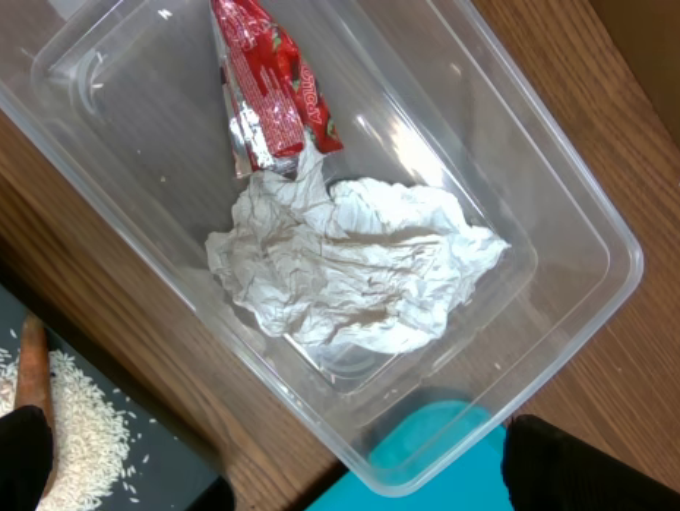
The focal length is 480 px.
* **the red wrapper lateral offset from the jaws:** Left: 0.3 centimeters.
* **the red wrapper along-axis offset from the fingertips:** 21.3 centimeters.
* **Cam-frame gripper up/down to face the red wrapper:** Up.
